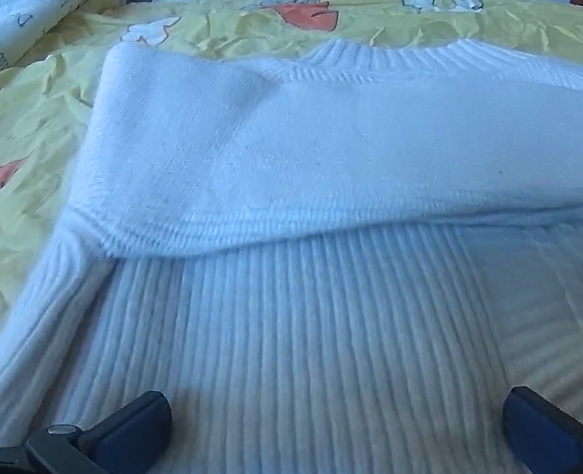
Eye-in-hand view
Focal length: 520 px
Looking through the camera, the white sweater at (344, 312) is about 17.0cm away.
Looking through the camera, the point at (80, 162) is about 22.9cm away.
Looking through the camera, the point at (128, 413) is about 11.6cm away.
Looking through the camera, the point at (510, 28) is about 45.6cm away.
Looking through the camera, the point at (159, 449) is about 12.8cm away.
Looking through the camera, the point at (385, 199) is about 19.3cm away.
